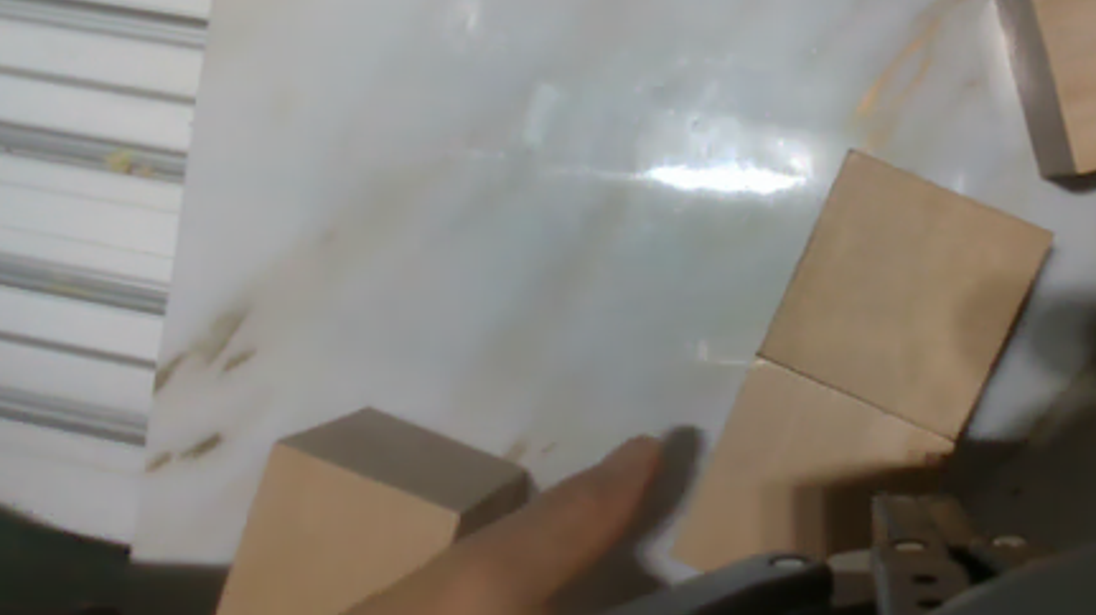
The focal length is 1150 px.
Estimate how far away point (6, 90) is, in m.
0.395
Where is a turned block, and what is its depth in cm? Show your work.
Location: (916, 270)
Endpoints: (860, 397), (951, 193)
Apparent size = sqrt((951 - 860)^2 + (397 - 193)^2) = 223 px
Physical size ≈ 5.9 cm
Depth = focal length * physical size / apparent size = 1150 * 5.9 / 223 = 30.4 cm
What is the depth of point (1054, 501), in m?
0.357
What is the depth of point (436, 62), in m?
0.376
